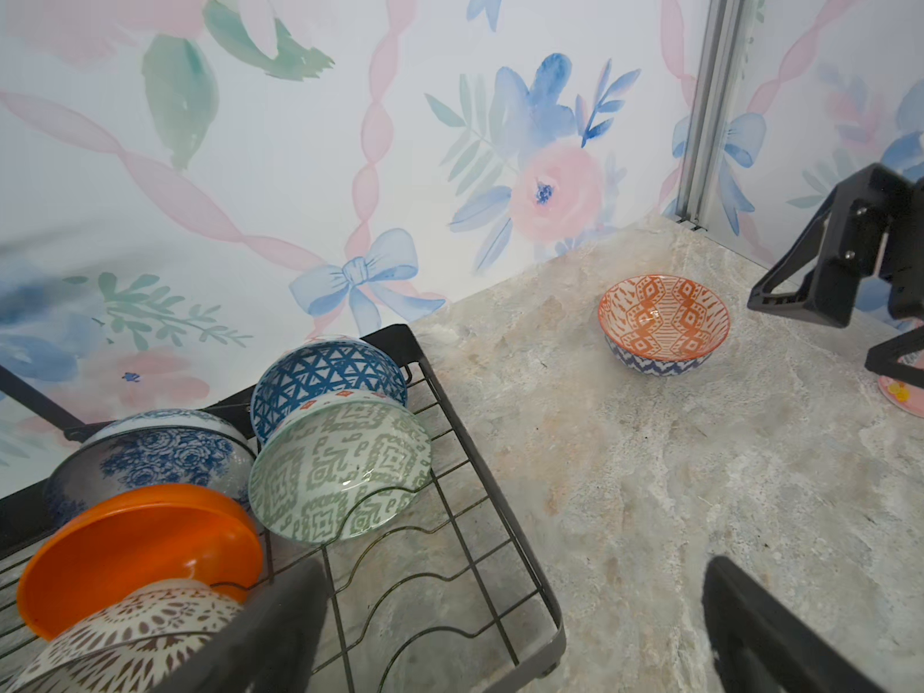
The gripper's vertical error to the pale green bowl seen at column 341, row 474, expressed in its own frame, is 13.5 cm down.
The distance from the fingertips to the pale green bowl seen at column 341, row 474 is 26.8 cm.
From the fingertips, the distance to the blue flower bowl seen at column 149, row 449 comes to 36.1 cm.
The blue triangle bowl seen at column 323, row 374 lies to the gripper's left.
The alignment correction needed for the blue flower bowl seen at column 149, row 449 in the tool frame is 28.8 cm left and 11.2 cm down.
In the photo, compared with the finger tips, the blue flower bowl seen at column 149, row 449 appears higher.
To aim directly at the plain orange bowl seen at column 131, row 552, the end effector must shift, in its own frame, down.
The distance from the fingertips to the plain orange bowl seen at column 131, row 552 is 30.1 cm.
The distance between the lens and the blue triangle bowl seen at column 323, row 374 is 30.0 cm.
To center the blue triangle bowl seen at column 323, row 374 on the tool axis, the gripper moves 14.5 cm left and 5.8 cm down.
